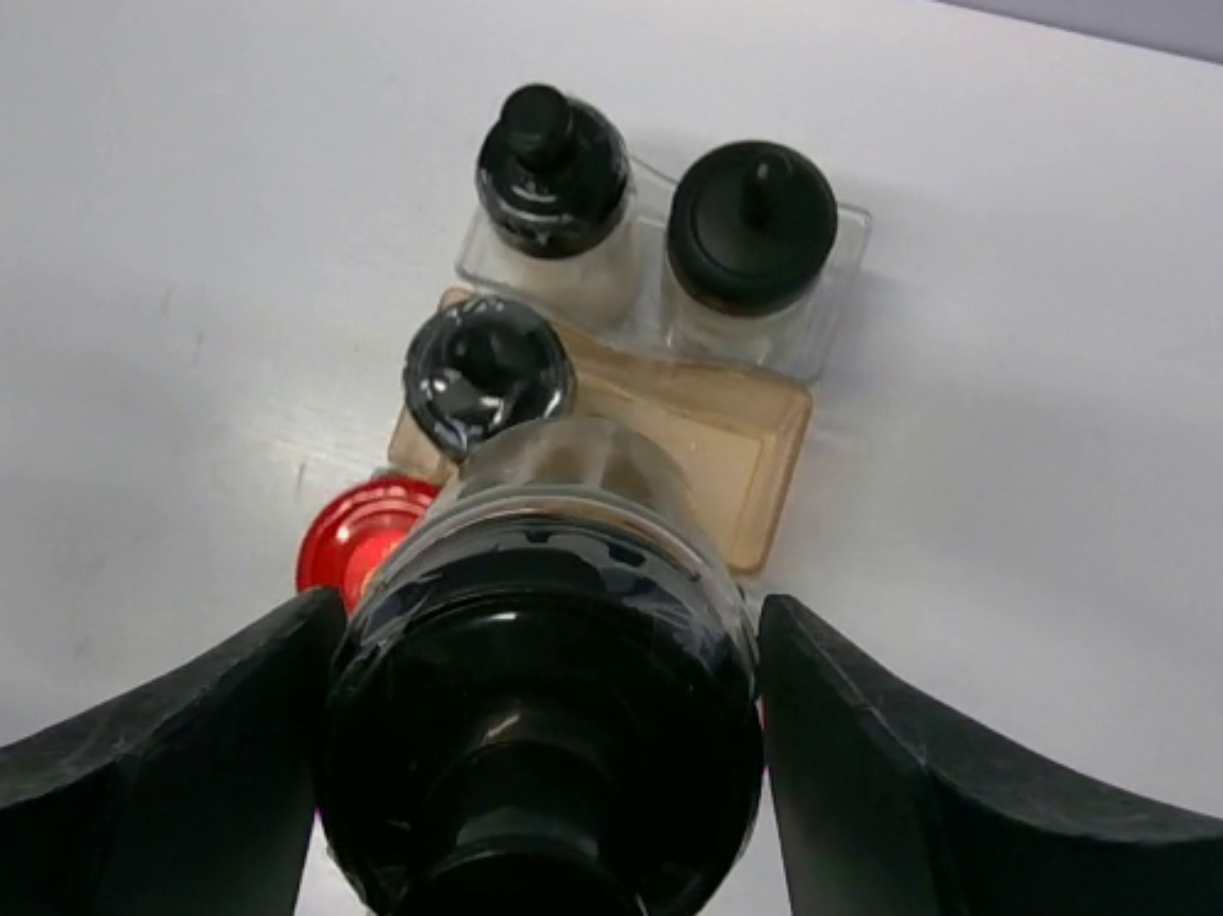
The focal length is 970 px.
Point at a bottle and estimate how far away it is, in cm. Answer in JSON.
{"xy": [556, 192], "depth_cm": 34.9}
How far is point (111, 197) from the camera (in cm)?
48.9
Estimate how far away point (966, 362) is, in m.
0.452
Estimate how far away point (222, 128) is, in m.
0.491
